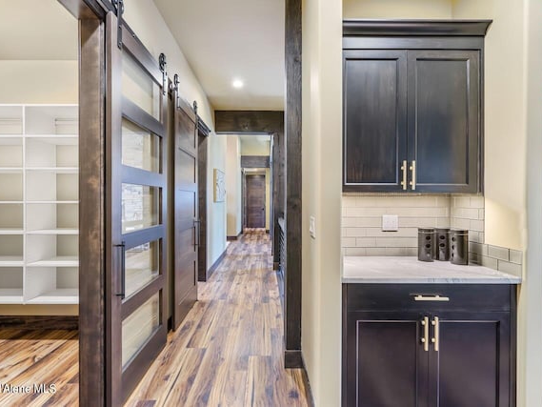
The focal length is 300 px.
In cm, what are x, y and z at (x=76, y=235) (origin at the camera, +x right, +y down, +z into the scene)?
(-202, 34, 303)

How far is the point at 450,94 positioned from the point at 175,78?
2384 mm

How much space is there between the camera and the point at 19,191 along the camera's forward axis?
3.01m

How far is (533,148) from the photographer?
1527 mm

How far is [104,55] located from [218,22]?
5.24 ft

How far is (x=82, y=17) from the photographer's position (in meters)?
1.57

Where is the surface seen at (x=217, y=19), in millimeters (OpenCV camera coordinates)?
(-510, -1749, 2807)

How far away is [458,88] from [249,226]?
12.1m

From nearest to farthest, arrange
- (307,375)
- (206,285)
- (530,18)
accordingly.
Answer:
(530,18)
(307,375)
(206,285)

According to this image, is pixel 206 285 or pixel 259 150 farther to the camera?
pixel 259 150

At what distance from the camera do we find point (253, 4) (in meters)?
2.57

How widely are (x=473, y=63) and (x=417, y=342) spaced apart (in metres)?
1.64

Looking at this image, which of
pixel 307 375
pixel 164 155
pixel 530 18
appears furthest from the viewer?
pixel 164 155

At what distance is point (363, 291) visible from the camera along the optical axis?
1.55m

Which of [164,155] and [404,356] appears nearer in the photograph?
[404,356]

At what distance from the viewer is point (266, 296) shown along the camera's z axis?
13.2ft

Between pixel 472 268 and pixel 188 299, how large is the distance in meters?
2.80

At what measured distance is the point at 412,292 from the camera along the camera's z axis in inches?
61.5

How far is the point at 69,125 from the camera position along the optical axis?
299 centimetres

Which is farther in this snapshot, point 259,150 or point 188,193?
point 259,150

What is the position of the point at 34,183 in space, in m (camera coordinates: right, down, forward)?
(-2.28, -0.19, 2.81)

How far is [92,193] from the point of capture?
1.61 m

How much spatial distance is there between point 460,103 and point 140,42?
2150 millimetres
